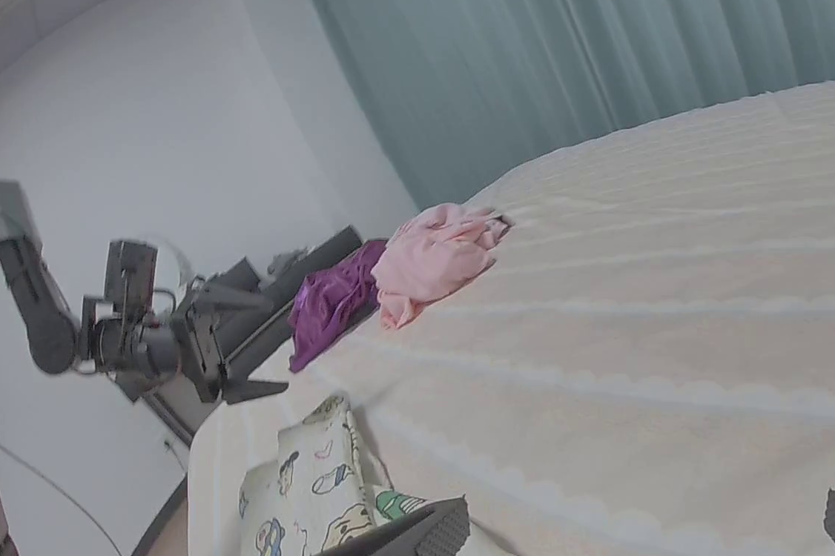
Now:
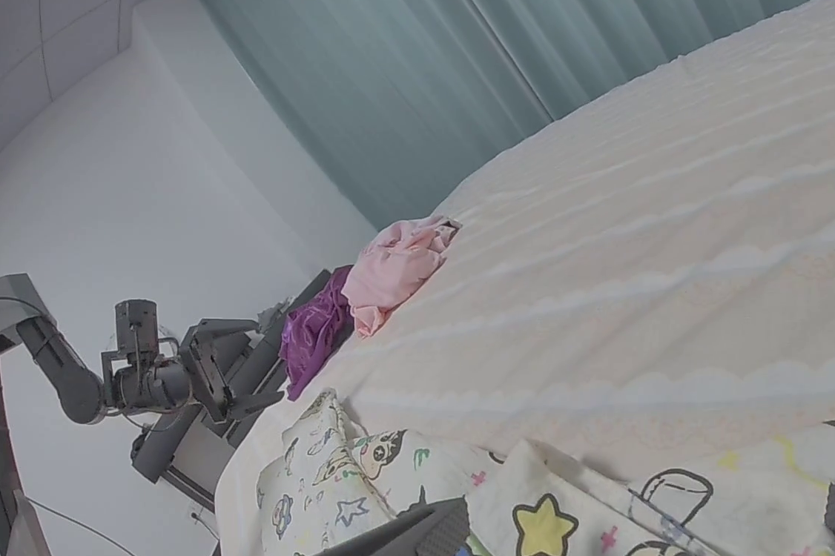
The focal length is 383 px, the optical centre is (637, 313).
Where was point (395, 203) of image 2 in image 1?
[436, 177]
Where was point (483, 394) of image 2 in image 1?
[569, 498]
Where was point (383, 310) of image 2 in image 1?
[414, 303]
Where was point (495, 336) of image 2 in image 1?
[580, 411]
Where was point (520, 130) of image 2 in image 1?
[579, 126]
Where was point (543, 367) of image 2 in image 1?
[665, 492]
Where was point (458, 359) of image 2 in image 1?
[524, 424]
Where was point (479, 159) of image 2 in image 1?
[530, 146]
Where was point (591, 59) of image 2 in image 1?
[666, 67]
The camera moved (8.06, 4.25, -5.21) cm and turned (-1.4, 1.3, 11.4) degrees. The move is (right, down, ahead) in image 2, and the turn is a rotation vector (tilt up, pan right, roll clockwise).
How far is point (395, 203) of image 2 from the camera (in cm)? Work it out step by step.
Match in image 1: (436, 177)
Lens distortion: too large to triangulate
Depth by eye ≈ 209.9 cm
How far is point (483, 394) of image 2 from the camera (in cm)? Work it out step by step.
Match in image 1: (569, 498)
Lens distortion: too large to triangulate
Depth by eye ≈ 23.6 cm
